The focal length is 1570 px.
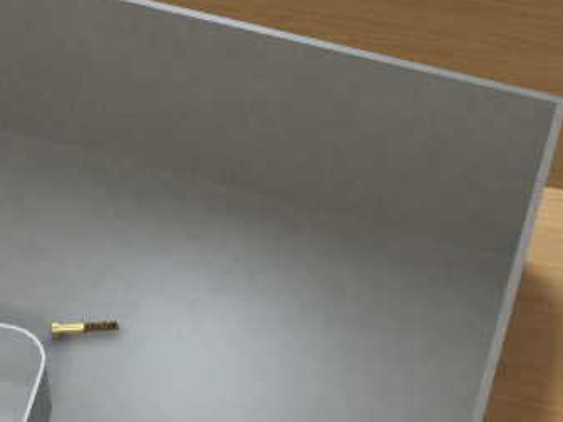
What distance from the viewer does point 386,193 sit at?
1.140 meters

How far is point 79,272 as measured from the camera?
112.9 centimetres

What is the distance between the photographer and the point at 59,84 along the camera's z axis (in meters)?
1.153

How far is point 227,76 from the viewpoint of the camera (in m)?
1.094

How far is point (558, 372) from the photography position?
1.099 m

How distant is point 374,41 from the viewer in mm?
2483
